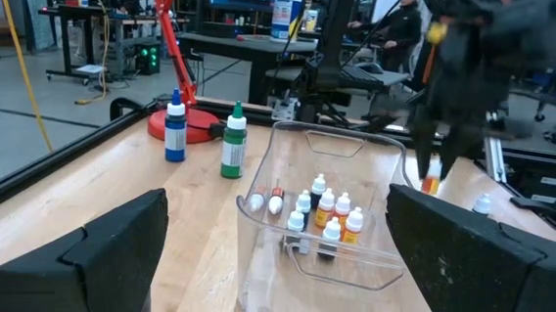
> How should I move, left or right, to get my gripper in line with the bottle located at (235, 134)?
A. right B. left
B. left
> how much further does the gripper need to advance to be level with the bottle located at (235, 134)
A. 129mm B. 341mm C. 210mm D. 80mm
B. 341mm
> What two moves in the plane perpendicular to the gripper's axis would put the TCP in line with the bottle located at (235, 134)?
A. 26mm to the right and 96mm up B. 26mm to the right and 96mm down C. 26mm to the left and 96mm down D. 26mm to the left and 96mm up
C. 26mm to the left and 96mm down
